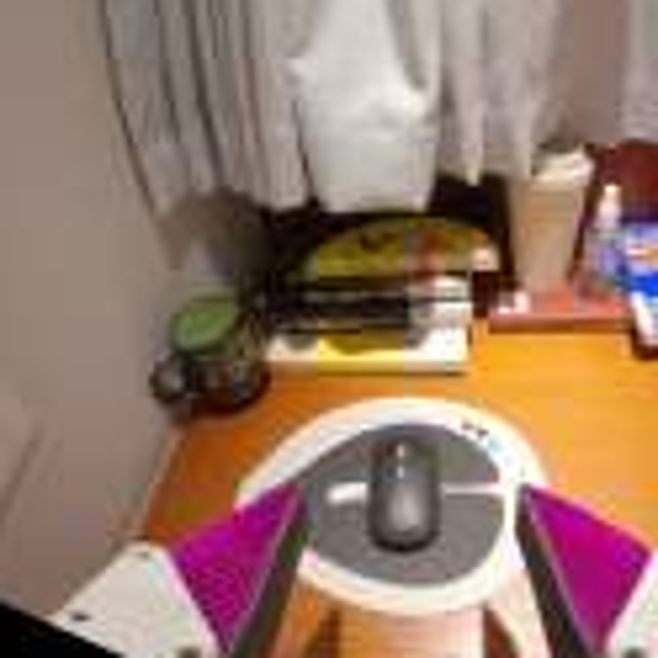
**Question:** Find the real distance, not the image one, between the surface at (119,145) and the surface at (543,278). Answer in mm. Use a full sentence.
**Answer:** The straight-line distance between the surface at (119,145) and the surface at (543,278) is 460 mm.

**Question:** the surface at (119,591) vs the surface at (395,278), which is further away
Use a full sentence.
**Answer:** Of the surface at (119,591) and the surface at (395,278), the more distant from the viewpoint is the surface at (395,278).

**Question:** what is distance of the surface at (358,496) to the camera
Answer in mm. Use a full sentence.
**Answer:** The distance from the camera to the surface at (358,496) is 380 mm.

**Question:** does the surface at (586,554) exceed 200 mm in distance from the camera
(Y/N)
**Answer:** N

**Question:** Give me the direct distance from the surface at (395,278) to the surface at (204,2). Answer in mm. Use a full sentence.
**Answer:** In the real scene, the surface at (395,278) and the surface at (204,2) are separated by 335 mm, point to point.

